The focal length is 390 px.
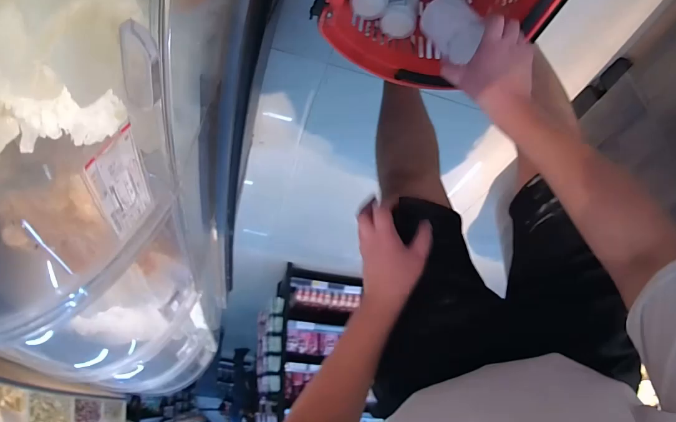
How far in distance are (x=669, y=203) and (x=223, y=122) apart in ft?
2.916

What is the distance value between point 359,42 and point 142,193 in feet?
1.514

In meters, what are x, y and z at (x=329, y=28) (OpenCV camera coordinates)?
(-0.022, -0.269, 0.531)

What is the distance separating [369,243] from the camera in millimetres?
515

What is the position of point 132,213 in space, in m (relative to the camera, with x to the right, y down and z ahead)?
(-0.147, 0.007, 0.245)

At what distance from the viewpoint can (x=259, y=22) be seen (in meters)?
0.743

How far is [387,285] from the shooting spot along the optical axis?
0.474m

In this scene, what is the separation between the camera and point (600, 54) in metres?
0.847

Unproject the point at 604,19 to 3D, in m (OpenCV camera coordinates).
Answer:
(0.711, -0.517, 0.761)

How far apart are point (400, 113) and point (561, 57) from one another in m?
0.625

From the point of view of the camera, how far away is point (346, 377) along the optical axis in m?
0.421

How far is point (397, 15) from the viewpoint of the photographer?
58.7 centimetres

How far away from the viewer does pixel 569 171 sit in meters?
0.345

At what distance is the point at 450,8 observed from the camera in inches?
18.56

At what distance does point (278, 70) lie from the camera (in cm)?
103.9

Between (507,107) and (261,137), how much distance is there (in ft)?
3.449

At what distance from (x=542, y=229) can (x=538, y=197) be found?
46 millimetres

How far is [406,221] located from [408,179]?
0.105m
